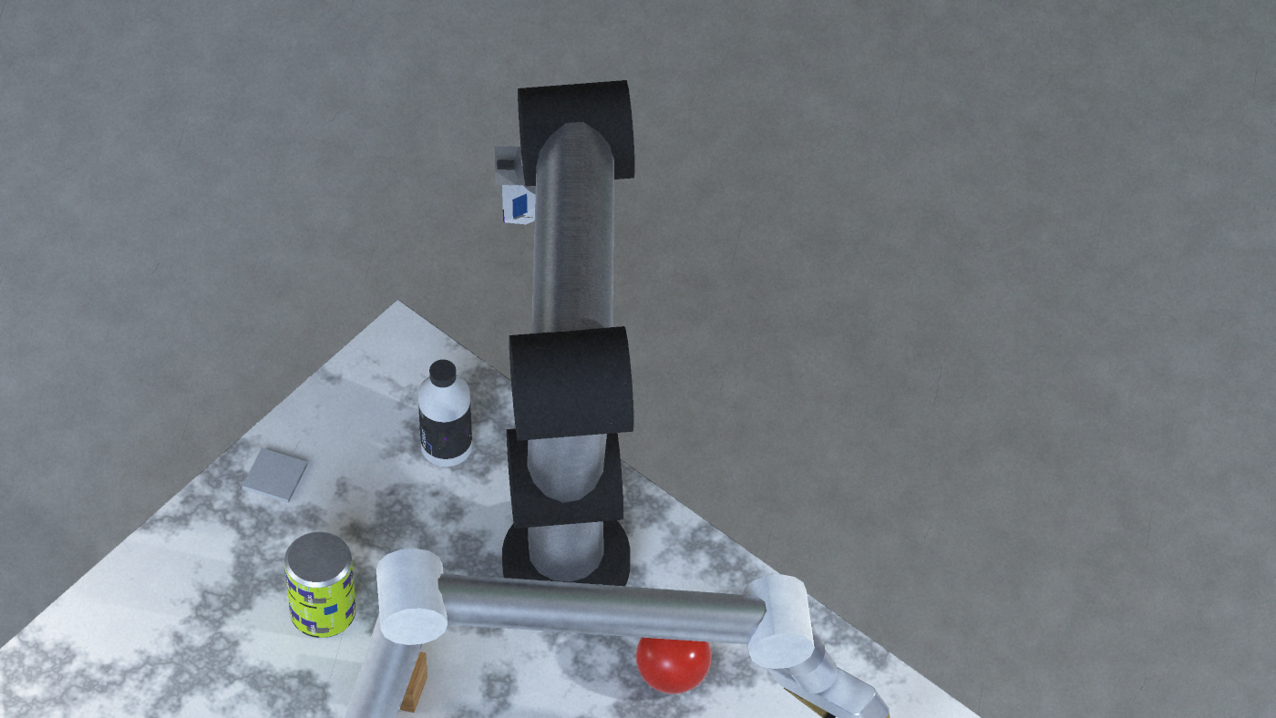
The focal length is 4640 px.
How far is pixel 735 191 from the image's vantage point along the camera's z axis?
645.6 centimetres

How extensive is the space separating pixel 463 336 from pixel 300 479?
1023 millimetres

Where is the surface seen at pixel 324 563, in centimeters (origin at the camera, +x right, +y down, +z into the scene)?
(-34.6, 22.5, 510.7)

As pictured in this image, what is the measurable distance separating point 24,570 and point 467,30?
1.084 m

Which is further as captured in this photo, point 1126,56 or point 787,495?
point 1126,56

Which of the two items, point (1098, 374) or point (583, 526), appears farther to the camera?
point (1098, 374)

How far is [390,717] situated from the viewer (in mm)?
4824

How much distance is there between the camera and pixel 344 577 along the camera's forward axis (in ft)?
16.749

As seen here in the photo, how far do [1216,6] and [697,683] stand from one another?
76.07 inches

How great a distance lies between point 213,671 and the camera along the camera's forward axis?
5153mm

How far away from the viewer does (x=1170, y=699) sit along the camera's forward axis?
234.81 inches

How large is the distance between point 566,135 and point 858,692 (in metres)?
0.687

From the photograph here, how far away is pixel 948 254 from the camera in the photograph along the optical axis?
6392 millimetres

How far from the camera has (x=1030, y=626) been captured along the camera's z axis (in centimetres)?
603.0

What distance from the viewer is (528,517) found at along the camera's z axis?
505.2 cm

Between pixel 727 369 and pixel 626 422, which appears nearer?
pixel 626 422

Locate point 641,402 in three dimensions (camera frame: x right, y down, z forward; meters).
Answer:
(0.004, 0.058, 6.241)

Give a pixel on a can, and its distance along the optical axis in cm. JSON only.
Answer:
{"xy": [320, 584], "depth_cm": 509.3}
